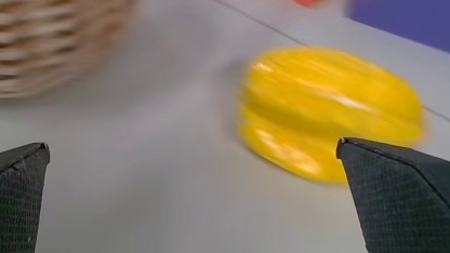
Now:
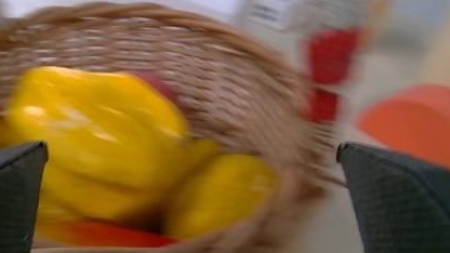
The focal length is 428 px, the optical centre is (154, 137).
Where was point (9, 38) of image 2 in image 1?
out of view
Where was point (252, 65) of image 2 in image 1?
out of view
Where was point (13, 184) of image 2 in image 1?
on the gripper
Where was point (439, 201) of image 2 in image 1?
on the gripper
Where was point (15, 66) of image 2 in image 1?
out of view
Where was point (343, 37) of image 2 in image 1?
out of view
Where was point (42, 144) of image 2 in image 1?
on the gripper
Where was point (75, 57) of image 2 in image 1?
out of view
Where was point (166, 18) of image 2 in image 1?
out of view
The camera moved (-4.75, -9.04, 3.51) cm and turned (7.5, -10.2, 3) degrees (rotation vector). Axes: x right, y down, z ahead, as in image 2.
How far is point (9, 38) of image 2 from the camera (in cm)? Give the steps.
Same point in image 1: out of view, so can't triangulate
Estimated depth ≈ 23.8 cm
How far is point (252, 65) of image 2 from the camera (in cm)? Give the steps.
Same point in image 1: out of view, so can't triangulate
Estimated depth ≈ 24.1 cm
